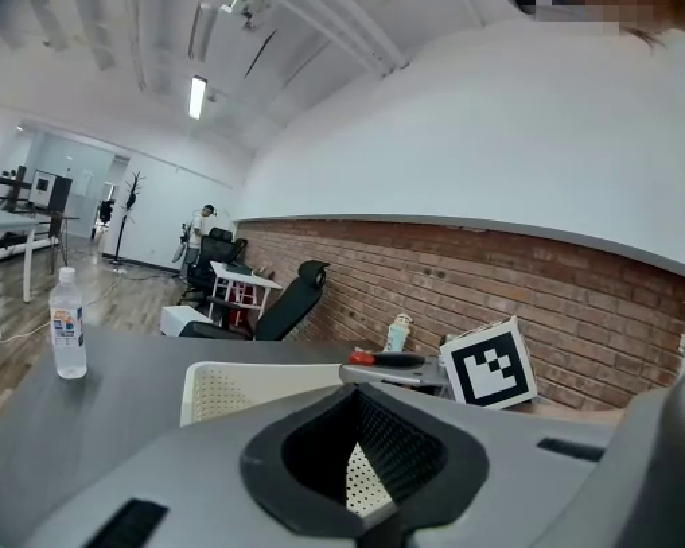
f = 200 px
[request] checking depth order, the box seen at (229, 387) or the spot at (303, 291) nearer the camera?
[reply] the box seen at (229, 387)
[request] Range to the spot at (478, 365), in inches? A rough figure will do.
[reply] 5 inches
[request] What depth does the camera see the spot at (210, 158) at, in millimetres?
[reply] 3630 millimetres
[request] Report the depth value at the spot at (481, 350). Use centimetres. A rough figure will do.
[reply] 13 centimetres
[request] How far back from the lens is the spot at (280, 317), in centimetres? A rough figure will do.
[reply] 120 centimetres
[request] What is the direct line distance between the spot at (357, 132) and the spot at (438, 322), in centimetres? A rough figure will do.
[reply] 146 centimetres
